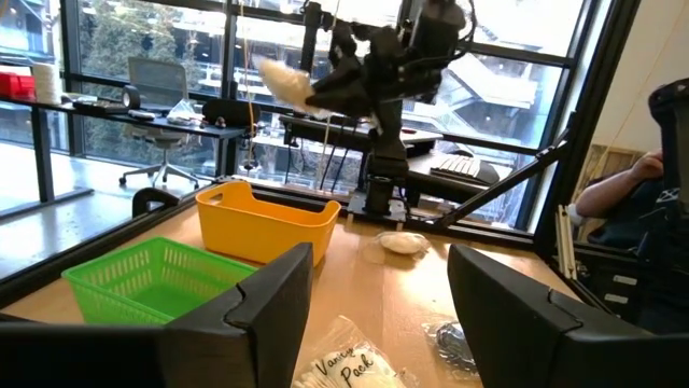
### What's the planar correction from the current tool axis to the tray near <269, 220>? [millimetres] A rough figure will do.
118 mm left / 136 mm down.

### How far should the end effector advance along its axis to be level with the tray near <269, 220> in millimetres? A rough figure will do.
340 mm.

